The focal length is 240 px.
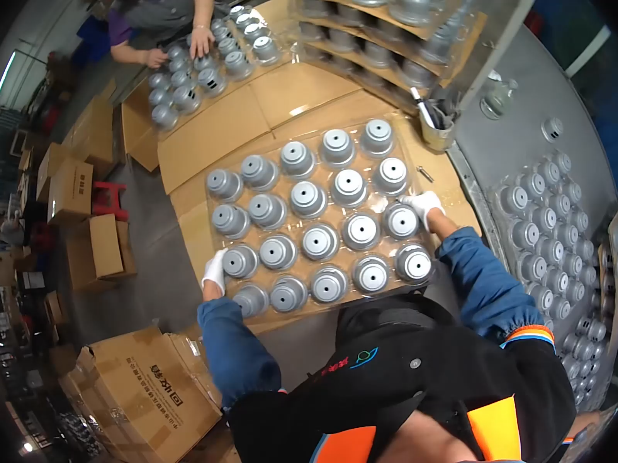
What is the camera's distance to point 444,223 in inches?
16.28

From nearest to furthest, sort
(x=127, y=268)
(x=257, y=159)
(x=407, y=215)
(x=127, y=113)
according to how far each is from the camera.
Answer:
(x=407, y=215)
(x=257, y=159)
(x=127, y=113)
(x=127, y=268)

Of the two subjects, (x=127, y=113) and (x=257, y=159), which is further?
(x=127, y=113)

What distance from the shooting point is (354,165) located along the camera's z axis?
0.58 metres

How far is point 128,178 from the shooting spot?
1.64m

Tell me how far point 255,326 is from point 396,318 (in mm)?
373

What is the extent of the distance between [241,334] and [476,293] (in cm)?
42.6

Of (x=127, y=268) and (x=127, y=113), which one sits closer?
(x=127, y=113)

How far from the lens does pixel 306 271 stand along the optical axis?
1.967ft

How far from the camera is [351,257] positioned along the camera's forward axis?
0.57m

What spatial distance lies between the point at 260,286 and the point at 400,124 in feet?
1.88

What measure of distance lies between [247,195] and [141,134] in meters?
1.23

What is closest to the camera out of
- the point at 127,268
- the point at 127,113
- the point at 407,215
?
the point at 407,215

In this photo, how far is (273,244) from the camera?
52.9 cm

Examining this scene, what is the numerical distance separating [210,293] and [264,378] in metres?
0.26

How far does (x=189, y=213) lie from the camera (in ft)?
2.14

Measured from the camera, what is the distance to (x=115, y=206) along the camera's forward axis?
1.55 m

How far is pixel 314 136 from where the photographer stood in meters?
0.60

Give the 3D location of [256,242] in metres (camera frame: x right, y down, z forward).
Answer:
(-0.137, 0.029, 0.617)

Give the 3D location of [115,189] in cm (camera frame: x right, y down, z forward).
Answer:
(-167.2, -35.4, 153.3)

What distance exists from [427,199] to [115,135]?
249.6 cm

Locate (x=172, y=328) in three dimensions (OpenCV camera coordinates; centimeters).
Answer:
(-99.2, 71.7, 142.8)
